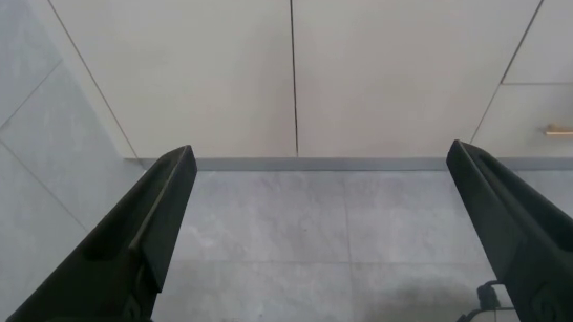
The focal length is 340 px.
What is the distance between the camera and the surface at (417, 21)? (in cm)
61.6 centimetres.
Is the surface at (349, 91) in excess of 100 centimetres from the lens? True or false?
False.
Which one is closer to the lens, the surface at (185, 275) or the surface at (496, 48), in this image?
The surface at (496, 48).
Give the 3D distance separating the surface at (417, 21) and the surface at (496, 48). (in cm)
17.6 centimetres.
